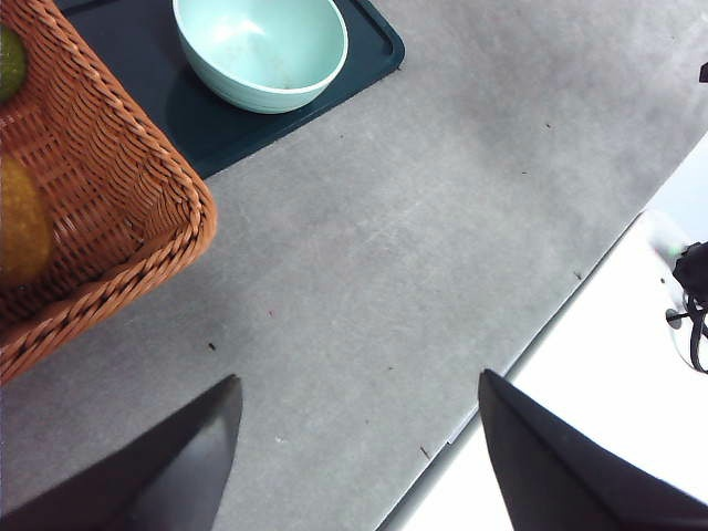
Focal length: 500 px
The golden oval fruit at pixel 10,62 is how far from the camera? Looks like 28.3cm.
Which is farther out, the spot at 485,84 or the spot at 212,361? I think the spot at 485,84.
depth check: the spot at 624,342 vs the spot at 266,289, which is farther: That would be the spot at 624,342.
